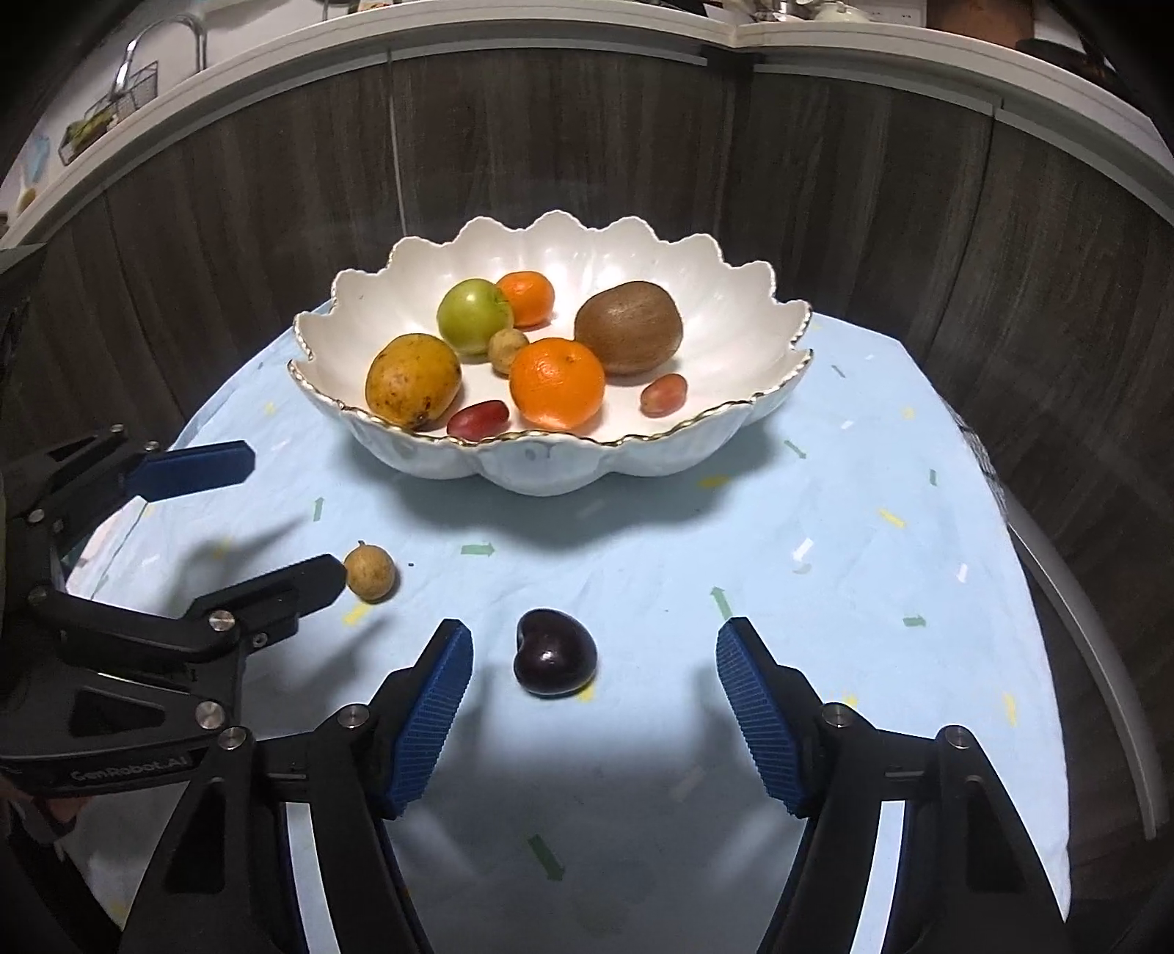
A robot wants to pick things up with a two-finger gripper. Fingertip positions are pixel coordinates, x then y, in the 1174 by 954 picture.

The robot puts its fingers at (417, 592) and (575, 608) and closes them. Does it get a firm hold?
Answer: No

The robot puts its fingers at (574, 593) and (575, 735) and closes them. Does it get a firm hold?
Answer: Yes

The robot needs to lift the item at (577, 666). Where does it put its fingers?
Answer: [[489, 655], [629, 662]]

